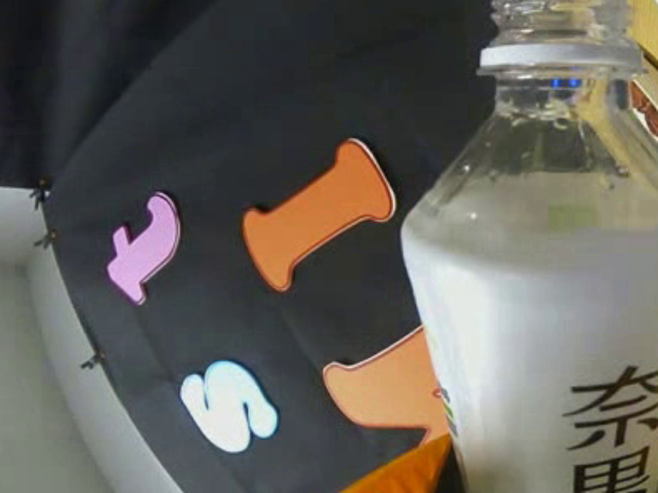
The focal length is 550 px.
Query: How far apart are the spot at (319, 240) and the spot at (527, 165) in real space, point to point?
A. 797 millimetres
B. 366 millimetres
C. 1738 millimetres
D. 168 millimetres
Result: A
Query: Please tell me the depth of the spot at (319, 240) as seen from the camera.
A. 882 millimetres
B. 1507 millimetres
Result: A
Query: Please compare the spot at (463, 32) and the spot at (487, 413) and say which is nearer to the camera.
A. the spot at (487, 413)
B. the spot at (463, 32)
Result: A
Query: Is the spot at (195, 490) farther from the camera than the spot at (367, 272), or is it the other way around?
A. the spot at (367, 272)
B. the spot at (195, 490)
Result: B
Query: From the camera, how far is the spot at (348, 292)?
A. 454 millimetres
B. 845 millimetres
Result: B
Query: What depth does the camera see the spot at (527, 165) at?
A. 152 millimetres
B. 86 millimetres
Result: B
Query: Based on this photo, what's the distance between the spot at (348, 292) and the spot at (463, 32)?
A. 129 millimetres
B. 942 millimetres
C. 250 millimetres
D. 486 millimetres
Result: D
